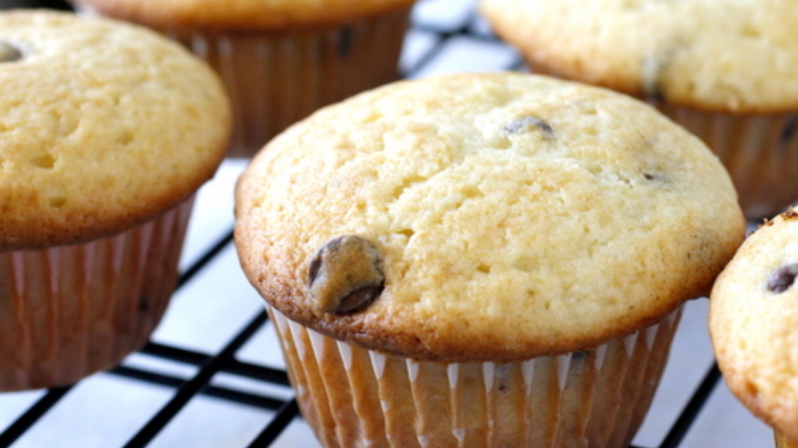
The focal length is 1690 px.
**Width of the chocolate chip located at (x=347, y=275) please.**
11 mm

